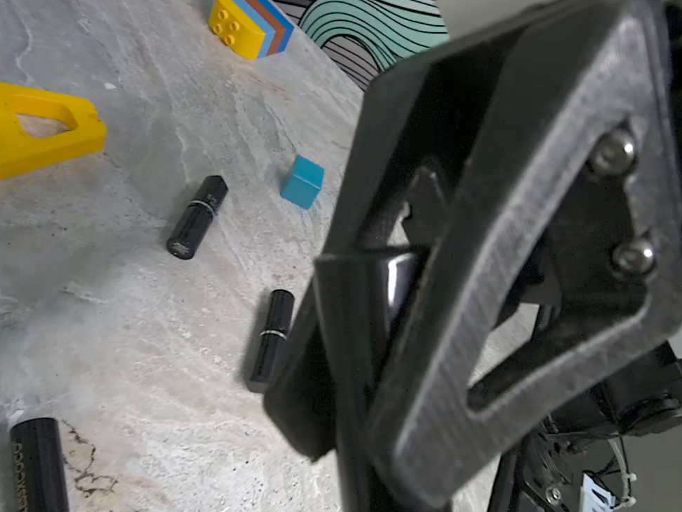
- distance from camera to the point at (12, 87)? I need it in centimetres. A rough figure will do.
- 37 cm.
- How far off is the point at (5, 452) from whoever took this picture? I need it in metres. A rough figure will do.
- 0.26 m.
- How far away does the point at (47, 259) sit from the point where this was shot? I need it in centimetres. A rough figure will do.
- 32 cm.
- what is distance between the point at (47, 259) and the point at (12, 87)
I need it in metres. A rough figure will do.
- 0.13 m.
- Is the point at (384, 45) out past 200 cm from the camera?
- No.
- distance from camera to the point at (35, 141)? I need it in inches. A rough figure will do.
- 14 in.
